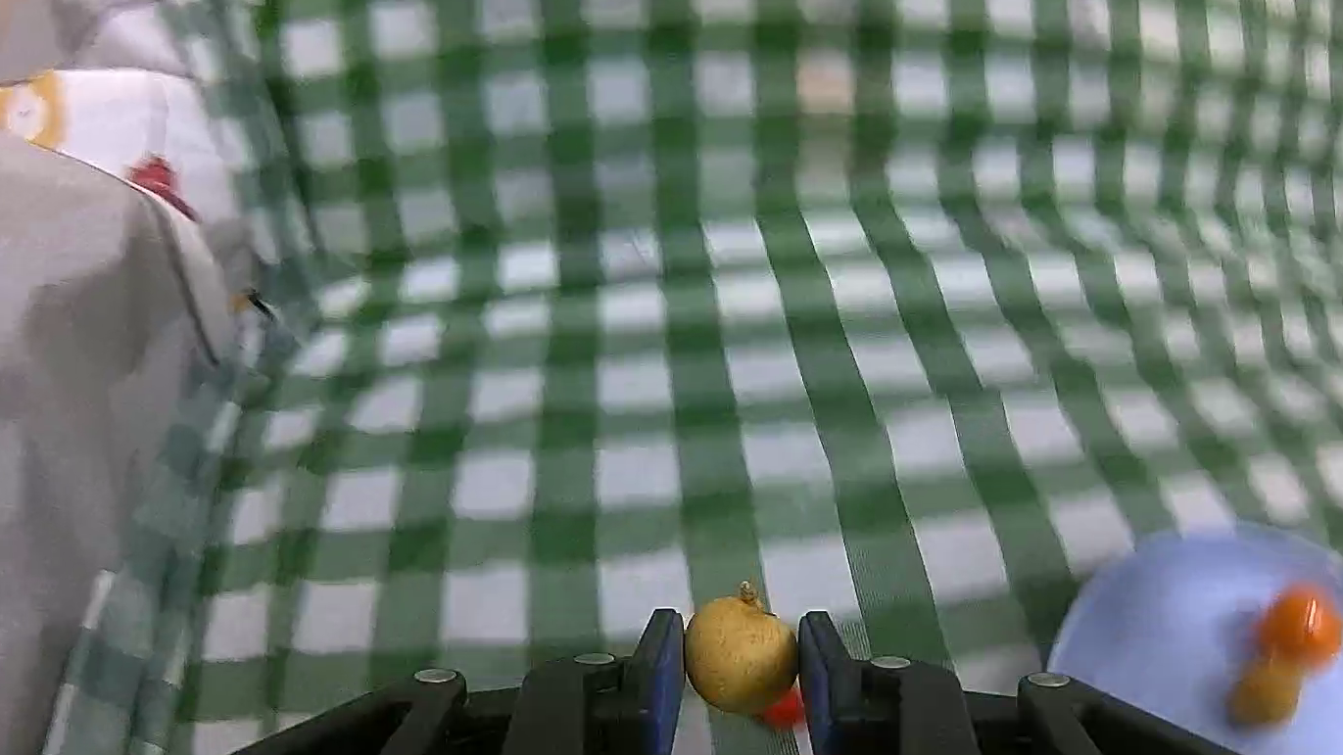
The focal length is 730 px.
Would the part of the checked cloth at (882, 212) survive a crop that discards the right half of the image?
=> no
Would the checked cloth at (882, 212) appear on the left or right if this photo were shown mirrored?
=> left
